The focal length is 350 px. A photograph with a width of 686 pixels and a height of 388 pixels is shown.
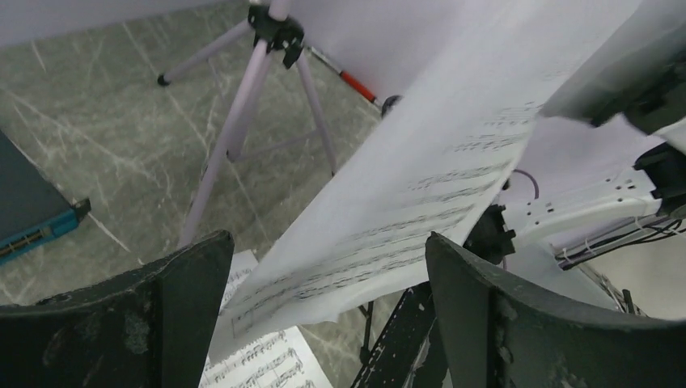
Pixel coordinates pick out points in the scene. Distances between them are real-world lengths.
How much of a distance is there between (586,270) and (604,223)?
0.552 feet

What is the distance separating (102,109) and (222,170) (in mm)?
198

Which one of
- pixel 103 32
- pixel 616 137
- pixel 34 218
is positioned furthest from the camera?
pixel 616 137

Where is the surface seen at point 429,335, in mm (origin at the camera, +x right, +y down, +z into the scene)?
(140, 223, 558)

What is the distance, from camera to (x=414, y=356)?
1.726 feet

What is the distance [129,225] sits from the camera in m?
0.453

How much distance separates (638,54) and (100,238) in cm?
54.3

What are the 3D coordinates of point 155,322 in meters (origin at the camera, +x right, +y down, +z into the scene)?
(-0.048, 0.032, 0.088)

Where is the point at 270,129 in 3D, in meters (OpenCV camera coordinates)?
(-0.134, -0.125, 0.656)

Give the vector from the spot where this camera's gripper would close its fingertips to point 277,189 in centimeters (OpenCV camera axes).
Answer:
(-10.2, -2.9, 44.0)

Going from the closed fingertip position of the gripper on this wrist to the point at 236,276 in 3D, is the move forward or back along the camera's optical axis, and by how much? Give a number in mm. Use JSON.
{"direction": "forward", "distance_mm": 328}

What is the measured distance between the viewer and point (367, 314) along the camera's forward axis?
533 mm

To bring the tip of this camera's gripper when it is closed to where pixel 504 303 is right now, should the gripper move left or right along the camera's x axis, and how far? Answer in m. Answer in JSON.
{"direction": "right", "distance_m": 0.043}

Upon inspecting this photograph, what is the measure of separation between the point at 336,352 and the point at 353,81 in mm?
634

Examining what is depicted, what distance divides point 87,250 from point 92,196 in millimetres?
78

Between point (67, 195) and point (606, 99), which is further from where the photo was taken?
point (67, 195)

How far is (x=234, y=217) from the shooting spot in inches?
20.75

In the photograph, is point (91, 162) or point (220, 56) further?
point (220, 56)

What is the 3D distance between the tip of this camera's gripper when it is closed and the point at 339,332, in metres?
0.392

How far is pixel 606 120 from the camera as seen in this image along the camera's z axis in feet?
0.778

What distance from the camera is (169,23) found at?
0.691m

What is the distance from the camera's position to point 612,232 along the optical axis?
29.09 inches

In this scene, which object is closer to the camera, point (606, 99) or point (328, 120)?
point (606, 99)

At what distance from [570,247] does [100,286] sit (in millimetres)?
946

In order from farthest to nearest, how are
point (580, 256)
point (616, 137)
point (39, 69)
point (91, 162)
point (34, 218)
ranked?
1. point (580, 256)
2. point (616, 137)
3. point (39, 69)
4. point (91, 162)
5. point (34, 218)

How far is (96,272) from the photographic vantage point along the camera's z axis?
0.409 metres

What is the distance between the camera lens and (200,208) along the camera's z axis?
40.5 centimetres
